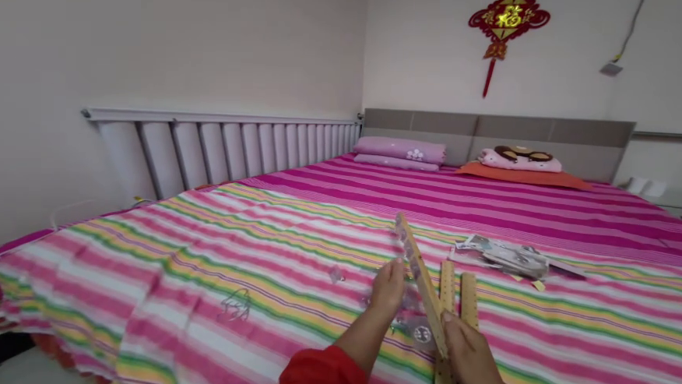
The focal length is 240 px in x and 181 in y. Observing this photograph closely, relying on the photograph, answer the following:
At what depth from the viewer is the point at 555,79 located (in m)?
1.589

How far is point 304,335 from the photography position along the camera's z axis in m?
0.466

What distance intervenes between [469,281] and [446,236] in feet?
0.761

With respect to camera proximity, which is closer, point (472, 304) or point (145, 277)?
point (472, 304)

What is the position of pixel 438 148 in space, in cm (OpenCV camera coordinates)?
(71.4, -42.3, 168.8)

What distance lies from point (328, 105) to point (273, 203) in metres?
1.319

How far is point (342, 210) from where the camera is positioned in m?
0.964

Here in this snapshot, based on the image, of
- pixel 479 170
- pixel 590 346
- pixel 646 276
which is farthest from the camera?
pixel 479 170

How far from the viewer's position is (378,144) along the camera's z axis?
182.3 centimetres

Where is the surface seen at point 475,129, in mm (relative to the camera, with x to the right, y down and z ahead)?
(1124, -696, 1866)

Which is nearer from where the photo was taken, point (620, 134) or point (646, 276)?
point (646, 276)

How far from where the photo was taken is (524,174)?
4.654 feet

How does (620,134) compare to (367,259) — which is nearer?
(367,259)

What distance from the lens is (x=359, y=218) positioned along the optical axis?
2.969 ft

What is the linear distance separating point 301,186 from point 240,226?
0.493 metres

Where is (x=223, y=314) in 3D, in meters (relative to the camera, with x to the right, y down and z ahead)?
(-0.214, 0.301, 0.519)

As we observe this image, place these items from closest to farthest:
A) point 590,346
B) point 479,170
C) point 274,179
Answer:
point 590,346, point 274,179, point 479,170

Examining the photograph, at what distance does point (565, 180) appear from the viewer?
1.330 meters

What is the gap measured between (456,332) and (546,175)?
1.613 meters

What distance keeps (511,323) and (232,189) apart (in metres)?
1.104

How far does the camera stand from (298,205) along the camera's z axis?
3.298 ft

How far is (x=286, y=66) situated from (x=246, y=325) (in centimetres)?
186.8

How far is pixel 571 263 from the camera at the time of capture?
60.8 cm
